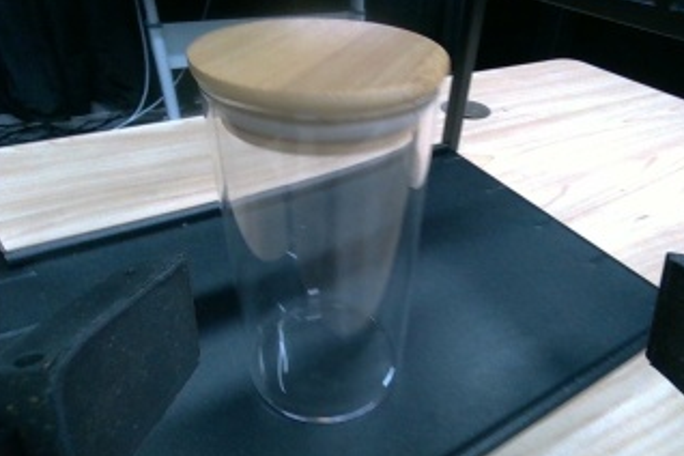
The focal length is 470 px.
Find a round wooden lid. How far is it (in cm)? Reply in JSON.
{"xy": [325, 69], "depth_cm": 10.9}
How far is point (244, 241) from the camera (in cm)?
13.3
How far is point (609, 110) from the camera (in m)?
0.481
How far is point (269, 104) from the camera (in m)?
0.100
